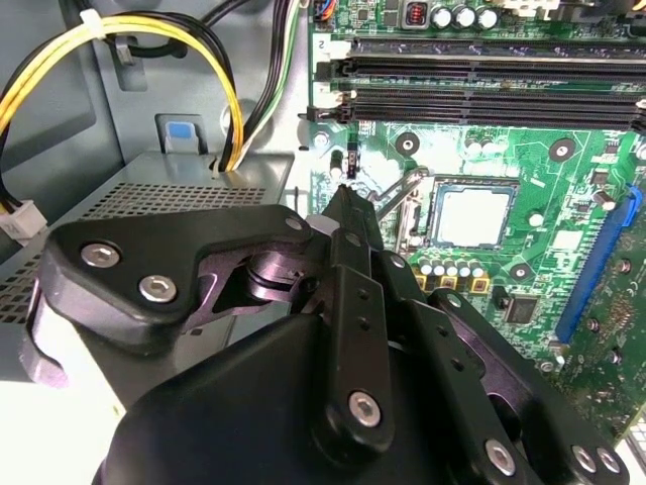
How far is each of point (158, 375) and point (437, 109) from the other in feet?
0.54

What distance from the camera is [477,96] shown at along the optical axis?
17.9 centimetres

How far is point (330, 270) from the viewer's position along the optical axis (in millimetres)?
107

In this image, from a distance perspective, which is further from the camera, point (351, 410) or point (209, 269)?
point (209, 269)

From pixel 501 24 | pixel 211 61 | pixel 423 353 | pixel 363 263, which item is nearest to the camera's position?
pixel 423 353

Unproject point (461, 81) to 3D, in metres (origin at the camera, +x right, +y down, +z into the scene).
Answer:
(0.063, -0.071, 0.180)

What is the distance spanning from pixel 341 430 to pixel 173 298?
0.122ft

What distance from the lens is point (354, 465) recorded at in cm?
6.2

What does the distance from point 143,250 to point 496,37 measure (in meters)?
0.17

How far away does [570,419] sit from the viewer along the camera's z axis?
0.295 feet

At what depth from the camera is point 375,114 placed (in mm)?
189

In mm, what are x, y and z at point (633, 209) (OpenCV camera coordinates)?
(151, -14, 192)

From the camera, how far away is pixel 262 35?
0.19m

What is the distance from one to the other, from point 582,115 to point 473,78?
2.12 inches

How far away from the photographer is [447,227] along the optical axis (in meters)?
0.22

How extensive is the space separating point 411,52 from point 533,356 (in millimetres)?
222

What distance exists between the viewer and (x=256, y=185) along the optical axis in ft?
0.62

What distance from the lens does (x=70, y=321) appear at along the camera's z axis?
0.07 m

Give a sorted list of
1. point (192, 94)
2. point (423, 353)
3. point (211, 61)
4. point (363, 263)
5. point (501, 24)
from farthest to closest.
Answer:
point (192, 94) > point (501, 24) > point (211, 61) > point (363, 263) > point (423, 353)

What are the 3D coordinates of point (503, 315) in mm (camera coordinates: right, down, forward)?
(116, 49, 255)

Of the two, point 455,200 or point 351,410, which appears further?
point 455,200

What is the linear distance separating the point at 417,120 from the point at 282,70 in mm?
67
